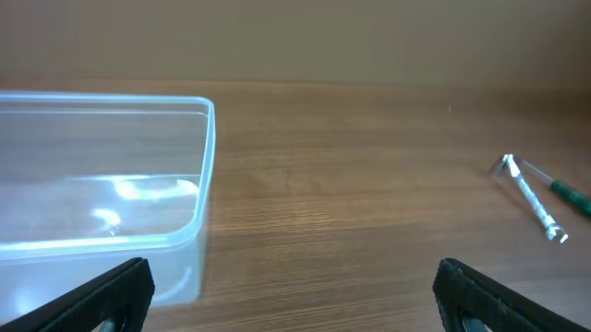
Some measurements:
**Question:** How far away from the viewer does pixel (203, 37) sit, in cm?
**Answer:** 53.9 centimetres

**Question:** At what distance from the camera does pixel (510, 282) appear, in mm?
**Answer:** 290 millimetres

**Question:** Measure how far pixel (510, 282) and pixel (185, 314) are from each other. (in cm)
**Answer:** 30.2 centimetres

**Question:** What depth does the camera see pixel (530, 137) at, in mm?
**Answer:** 535 millimetres

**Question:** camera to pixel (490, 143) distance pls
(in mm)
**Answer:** 504 millimetres

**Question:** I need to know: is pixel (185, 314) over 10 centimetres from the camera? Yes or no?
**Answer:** Yes

